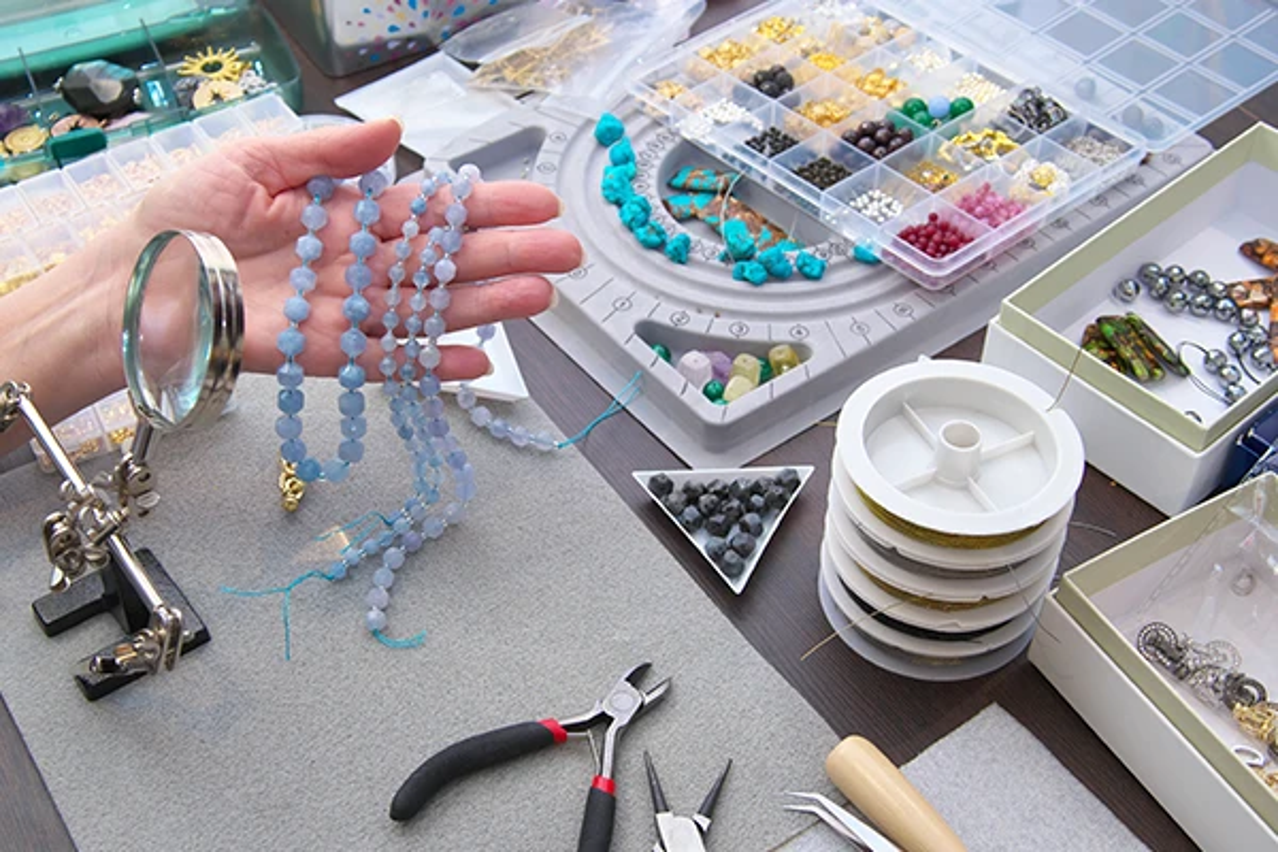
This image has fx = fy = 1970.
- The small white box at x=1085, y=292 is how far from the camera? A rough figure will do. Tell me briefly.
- About 0.81 metres.
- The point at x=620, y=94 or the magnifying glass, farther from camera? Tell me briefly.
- The more distant is the point at x=620, y=94.
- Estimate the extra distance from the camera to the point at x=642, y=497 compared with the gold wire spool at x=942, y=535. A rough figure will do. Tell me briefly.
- I'd say 0.11 metres.
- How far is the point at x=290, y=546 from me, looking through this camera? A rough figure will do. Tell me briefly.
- About 0.75 metres from the camera.
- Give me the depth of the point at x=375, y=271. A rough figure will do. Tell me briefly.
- 0.74 metres.
